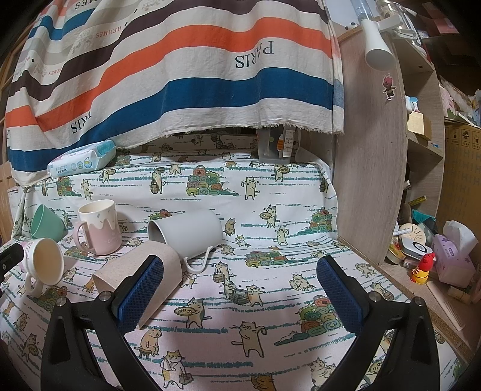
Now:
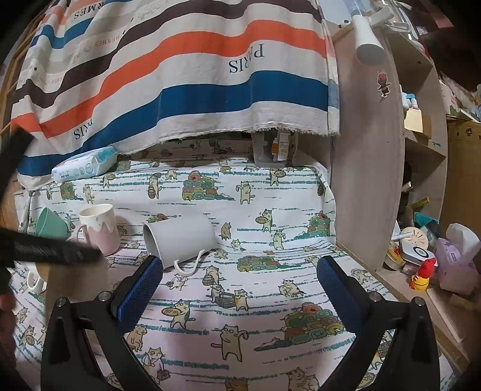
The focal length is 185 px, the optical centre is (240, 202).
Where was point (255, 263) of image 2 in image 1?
[263, 259]
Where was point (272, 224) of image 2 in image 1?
[276, 220]
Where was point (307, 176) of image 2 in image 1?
[311, 173]
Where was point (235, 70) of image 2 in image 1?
[241, 65]
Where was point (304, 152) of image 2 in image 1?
[306, 149]
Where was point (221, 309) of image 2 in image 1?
[236, 305]
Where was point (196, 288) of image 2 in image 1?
[207, 286]
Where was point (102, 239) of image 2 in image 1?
[103, 236]
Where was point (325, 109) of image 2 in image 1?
[330, 108]
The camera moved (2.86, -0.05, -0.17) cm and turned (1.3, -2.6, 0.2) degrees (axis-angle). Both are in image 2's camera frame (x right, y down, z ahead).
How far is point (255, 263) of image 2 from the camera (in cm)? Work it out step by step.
Same point in image 1: (263, 259)
Lens distortion: small
With the camera's turn undone = (263, 259) rotated by (-1.3, 2.6, -0.2) degrees = (272, 264)
Disparity in x = 272 - 255 = 17 px
Pixels from centre = 272 - 240 = 32 px
Depth = (focal length × move right - pixels from centre × move ahead) / disparity = (185 × 2.86 - 32 × (-0.17)) / 17 = (529.1 - (-5.44)) / 17 = 534.54 / 17 = 31.4 cm
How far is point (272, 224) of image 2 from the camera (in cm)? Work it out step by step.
Same point in image 1: (276, 220)
Lens distortion: small
With the camera's turn undone = (276, 220) rotated by (-1.3, 2.6, -0.2) degrees = (285, 224)
Disparity in x = 285 - 272 = 13 px
Pixels from centre = 285 - 240 = 45 px
Depth = (focal length × move right - pixels from centre × move ahead) / disparity = (185 × 2.86 - 45 × (-0.17)) / 13 = (529.1 - (-7.65)) / 13 = 536.75 / 13 = 41.3 cm
